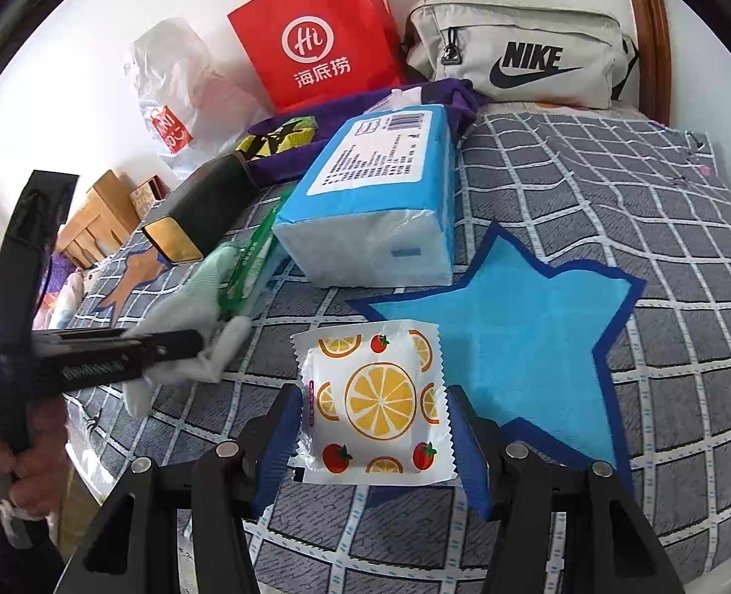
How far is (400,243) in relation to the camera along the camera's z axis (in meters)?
0.148

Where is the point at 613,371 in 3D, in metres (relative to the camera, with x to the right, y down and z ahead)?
(0.110, 0.032, 0.100)

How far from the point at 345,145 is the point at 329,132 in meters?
0.240

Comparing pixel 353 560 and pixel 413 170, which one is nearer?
pixel 353 560

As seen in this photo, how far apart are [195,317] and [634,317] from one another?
10.02 inches

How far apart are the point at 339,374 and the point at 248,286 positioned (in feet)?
0.364

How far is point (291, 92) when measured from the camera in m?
0.428

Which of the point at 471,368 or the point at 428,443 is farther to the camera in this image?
the point at 471,368

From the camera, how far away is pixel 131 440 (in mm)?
159

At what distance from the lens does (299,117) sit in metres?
0.450

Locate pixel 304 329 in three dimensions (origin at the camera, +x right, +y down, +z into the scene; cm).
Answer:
(-3.5, 1.8, 17.2)

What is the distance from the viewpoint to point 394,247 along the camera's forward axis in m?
0.151

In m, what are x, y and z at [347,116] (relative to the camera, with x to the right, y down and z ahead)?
(-0.029, -0.282, 0.418)

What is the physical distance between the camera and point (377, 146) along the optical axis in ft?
0.585

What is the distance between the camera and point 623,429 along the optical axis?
84 millimetres

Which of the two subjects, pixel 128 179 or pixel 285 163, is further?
pixel 128 179

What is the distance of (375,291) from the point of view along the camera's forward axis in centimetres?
17.9

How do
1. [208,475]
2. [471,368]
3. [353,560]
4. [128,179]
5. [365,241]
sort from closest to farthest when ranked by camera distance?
[208,475]
[353,560]
[471,368]
[365,241]
[128,179]

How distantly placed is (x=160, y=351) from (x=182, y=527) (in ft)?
0.335

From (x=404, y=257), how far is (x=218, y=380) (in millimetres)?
132

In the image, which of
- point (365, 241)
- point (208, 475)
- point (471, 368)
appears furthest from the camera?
point (365, 241)

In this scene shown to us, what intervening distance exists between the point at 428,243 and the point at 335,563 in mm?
150

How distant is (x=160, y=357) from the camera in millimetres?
147
